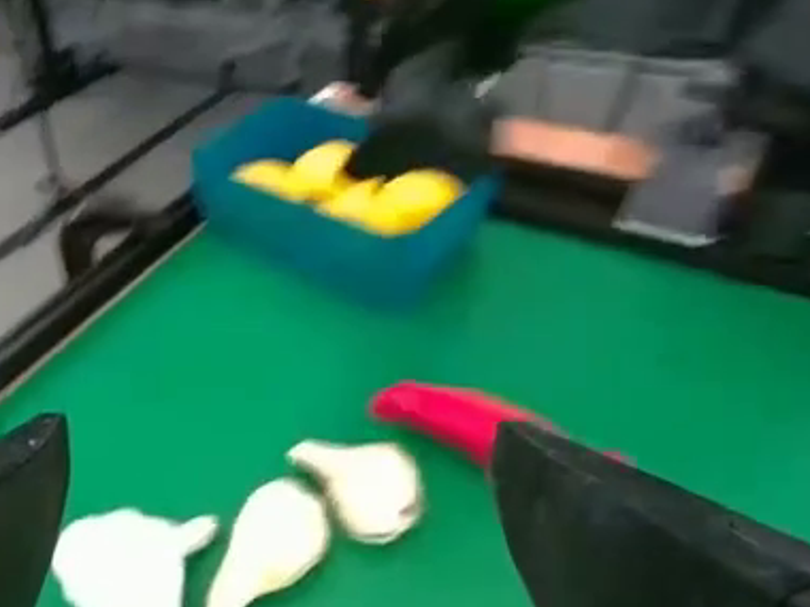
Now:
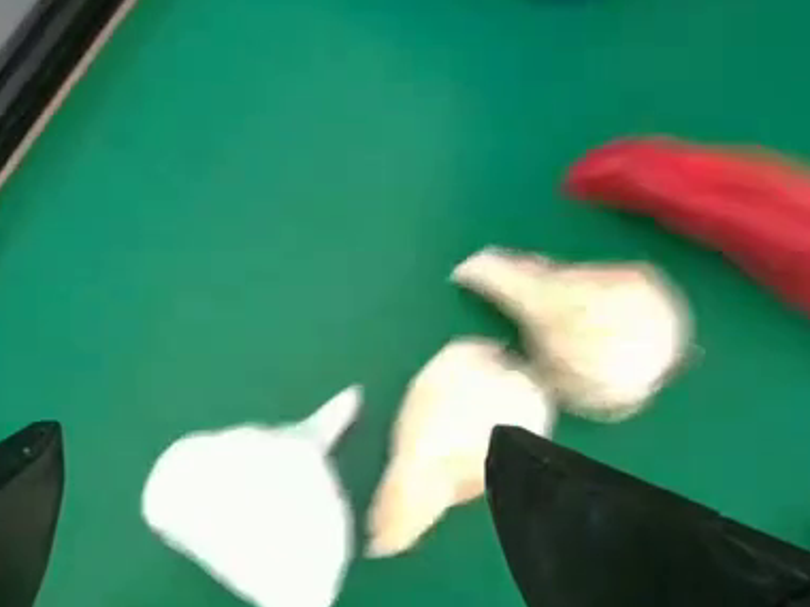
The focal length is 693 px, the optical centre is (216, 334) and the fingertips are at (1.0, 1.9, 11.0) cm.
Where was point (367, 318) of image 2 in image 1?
[230, 476]
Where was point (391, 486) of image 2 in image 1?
[221, 575]
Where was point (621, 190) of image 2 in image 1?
[396, 411]
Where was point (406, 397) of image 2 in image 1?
[239, 514]
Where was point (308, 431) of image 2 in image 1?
[171, 531]
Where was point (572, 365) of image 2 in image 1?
[349, 504]
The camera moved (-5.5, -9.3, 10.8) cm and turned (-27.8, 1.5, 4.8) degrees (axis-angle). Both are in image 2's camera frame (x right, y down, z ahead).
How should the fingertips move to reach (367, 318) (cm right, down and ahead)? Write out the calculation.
Same point in image 1: (230, 476)
Lens distortion: small
Corrected for the turn = (230, 476) rotated by (27.8, -1.5, -4.8) degrees = (209, 132)
Parallax in y = 132 − 318 = -186 px
Pixels from centre = 132 − 334 = -202 px
Depth = (focal length × move down − pixels from centre × move ahead) ÷ parallax = (693 × (-9.3) − (-202) × 10.8) ÷ (-186) = (-6444.9 − (-2181.6)) ÷ (-186) = -4263.3 ÷ (-186) = 22.9 cm
Right of the camera = (x − centre x) × depth ÷ focal length = (367 − 216) × 22.9 ÷ 693 = 5.0 cm
Down from the camera = (y − centre y) × depth ÷ focal length = (318 − 334) × 22.9 ÷ 693 = -0.5 cm
From the fingertips = (right, down, depth) − fingertips = (5.0, -0.5, 22.9) − (1.0, 1.9, 11.0) = (4.0, -2.4, 11.9) cm
Between the fingers? no
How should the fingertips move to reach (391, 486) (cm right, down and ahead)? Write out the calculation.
Same point in image 1: (221, 575)
Lens distortion: small
Corrected for the turn = (221, 575) rotated by (27.8, -1.5, -4.8) degrees = (208, 229)
Parallax in y = 229 − 486 = -257 px
Pixels from centre = 229 − 334 = -105 px
Depth = (focal length × move down − pixels from centre × move ahead) ÷ parallax = (693 × (-9.3) − (-105) × 10.8) ÷ (-257) = (-6444.9 − (-1134)) ÷ (-257) = -5310.9 ÷ (-257) = 20.7 cm
Right of the camera = (x − centre x) × depth ÷ focal length = (391 − 216) × 20.7 ÷ 693 = 5.2 cm
Down from the camera = (y − centre y) × depth ÷ focal length = (486 − 334) × 20.7 ÷ 693 = 4.5 cm
From the fingertips = (right, down, depth) − fingertips = (5.2, 4.5, 20.7) − (1.0, 1.9, 11.0) = (4.2, 2.6, 9.7) cm
Between the fingers? no
